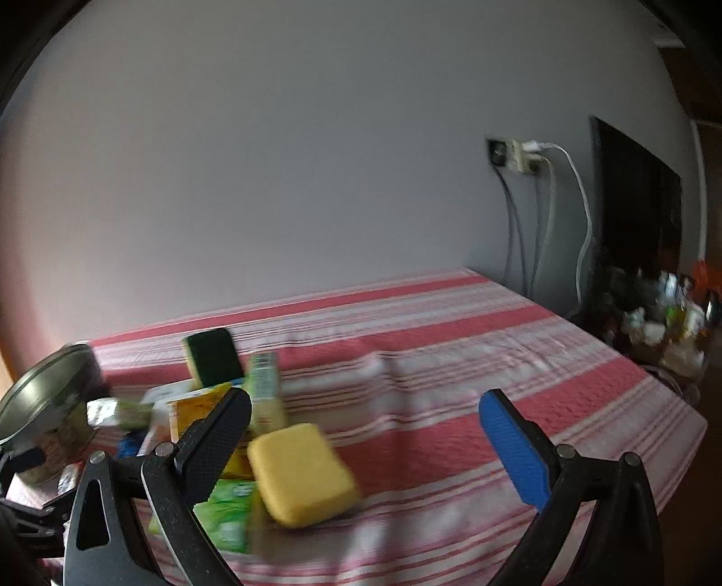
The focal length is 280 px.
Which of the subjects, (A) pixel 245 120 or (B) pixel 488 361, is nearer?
(B) pixel 488 361

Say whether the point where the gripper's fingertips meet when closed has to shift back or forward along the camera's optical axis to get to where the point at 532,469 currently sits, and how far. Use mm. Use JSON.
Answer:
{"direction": "back", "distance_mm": 70}

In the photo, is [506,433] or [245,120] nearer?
[506,433]

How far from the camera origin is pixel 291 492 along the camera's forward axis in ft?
0.405

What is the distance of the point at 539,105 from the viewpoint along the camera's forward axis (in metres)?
0.471

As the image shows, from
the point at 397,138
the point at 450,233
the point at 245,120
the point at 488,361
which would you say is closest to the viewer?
the point at 488,361

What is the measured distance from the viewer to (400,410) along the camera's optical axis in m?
0.217

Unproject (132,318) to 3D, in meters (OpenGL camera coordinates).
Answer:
(-0.528, -0.021, -0.466)

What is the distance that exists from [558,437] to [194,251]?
23.75 inches

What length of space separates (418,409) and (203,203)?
0.496 m

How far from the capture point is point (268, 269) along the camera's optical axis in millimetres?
505

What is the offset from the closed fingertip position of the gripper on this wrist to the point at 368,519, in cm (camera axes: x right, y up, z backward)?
(0.1, -8.8, -0.1)

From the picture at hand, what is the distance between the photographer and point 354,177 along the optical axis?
47.7cm

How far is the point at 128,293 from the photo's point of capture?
1.462 feet

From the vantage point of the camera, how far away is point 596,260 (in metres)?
0.457

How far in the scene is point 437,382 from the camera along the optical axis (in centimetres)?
24.7

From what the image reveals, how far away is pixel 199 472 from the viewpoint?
6.1cm

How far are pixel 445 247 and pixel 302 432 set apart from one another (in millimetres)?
497

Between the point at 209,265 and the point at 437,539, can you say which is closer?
the point at 437,539

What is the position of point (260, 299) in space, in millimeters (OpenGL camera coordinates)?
(-207, 21, -521)

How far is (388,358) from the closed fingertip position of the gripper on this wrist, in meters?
0.167

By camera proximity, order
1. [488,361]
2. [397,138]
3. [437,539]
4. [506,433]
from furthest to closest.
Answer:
1. [397,138]
2. [488,361]
3. [437,539]
4. [506,433]

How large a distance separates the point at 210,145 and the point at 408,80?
16.09 inches

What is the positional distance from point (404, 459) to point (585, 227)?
82.4cm

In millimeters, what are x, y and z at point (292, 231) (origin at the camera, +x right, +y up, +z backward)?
(-135, 144, -490)

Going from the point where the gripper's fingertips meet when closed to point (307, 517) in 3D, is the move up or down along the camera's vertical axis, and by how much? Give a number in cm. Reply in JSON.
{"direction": "down", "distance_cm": 7.6}

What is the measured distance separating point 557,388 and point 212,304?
57.8 cm
